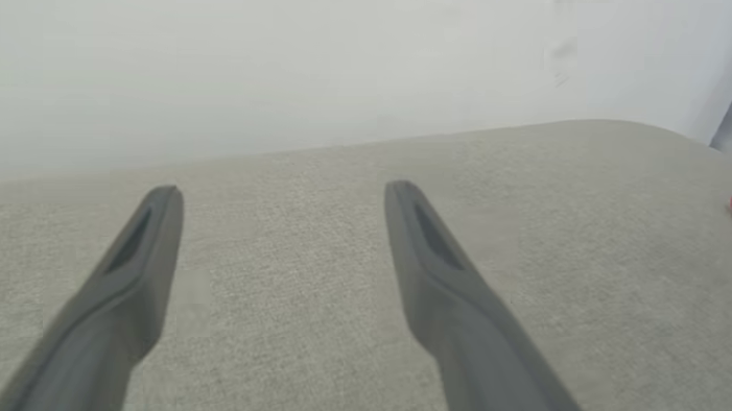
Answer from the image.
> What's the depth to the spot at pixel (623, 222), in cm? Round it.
Looks like 37 cm.
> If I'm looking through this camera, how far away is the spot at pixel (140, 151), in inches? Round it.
Estimated at 21 in.
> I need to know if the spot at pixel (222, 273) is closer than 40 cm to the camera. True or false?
true
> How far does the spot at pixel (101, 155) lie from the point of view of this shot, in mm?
Estimated at 502 mm.
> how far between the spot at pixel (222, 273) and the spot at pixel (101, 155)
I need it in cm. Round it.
Just about 32 cm.
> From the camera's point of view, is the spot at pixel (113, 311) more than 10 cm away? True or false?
false
